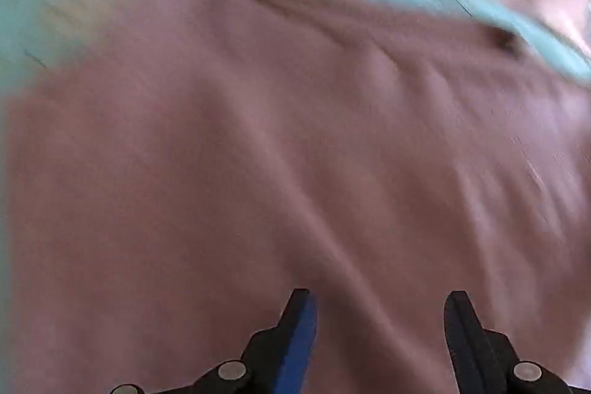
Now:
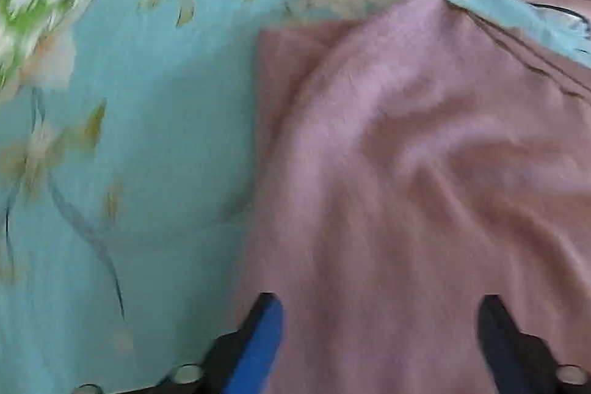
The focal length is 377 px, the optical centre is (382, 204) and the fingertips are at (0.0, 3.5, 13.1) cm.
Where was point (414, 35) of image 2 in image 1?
[168, 36]
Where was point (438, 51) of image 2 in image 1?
[202, 51]
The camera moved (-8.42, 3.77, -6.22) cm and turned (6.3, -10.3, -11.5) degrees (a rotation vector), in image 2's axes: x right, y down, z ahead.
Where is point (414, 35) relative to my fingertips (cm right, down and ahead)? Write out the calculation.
Same point in image 1: (168, 36)
Lens distortion: too large to triangulate
Depth ≈ 23.4 cm
Right of the camera ≈ 2.2 cm
Down from the camera ≈ -11.3 cm
Offset = (right, down, depth) - fingertips = (2.2, -11.3, 23.4) - (0.0, 3.5, 13.1) = (2.2, -14.8, 10.3) cm
Between the fingers? no
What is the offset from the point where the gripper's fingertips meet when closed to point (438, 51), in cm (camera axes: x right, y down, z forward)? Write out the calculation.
Same point in image 1: (202, 51)
Lens distortion: too large to triangulate
Depth ≈ 23.8 cm
Right of the camera ≈ 3.8 cm
Down from the camera ≈ -10.3 cm
Offset = (right, down, depth) - fingertips = (3.8, -10.3, 23.8) - (0.0, 3.5, 13.1) = (3.8, -13.8, 10.7) cm
Between the fingers? no
